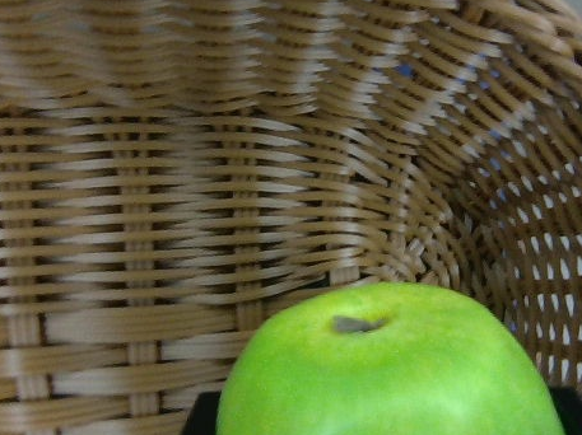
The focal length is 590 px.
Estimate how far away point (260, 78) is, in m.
0.182
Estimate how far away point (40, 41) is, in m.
0.158
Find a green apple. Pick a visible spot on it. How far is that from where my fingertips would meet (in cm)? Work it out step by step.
Where the fingertips would meet: pixel (383, 410), depth: about 16.0 cm
Green apple: pixel (383, 391), depth: about 12.3 cm
Forward = object depth - fingertip depth = 12.3 - 16.0 = -3.7 cm
Right of the fingertips: about -0.3 cm
Down from the fingertips: about -1.7 cm
Straight-line distance = sqrt(forward^2 + right^2 + down^2) = sqrt((-3.7)^2 + (-0.3)^2 + (-1.7)^2) = 4.1 cm
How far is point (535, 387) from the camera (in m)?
0.136
